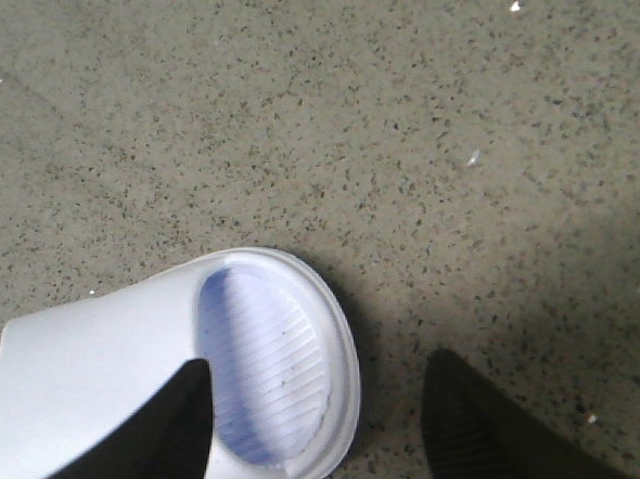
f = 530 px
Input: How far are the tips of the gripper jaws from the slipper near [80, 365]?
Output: roughly 11.2 centimetres
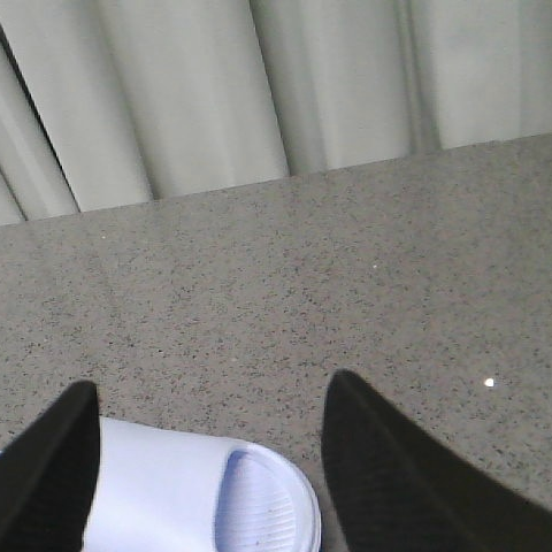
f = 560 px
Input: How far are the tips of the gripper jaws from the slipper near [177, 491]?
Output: roughly 19.0 centimetres
